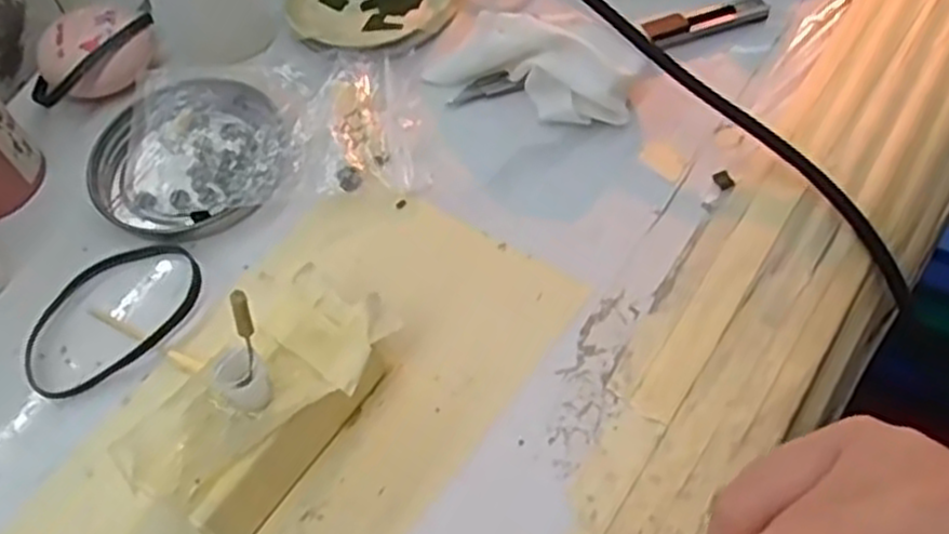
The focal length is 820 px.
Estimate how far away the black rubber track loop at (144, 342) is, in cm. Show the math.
Edge pixels: (26, 382), (193, 257)
Physical size ≈ 7.7 cm
Size in the image = √((193 − 26)² + (382 − 257)²) = 209 px
Depth = focal length × physical size ÷ size in the image = 820 × 7.7 ÷ 209 = 30.2 cm
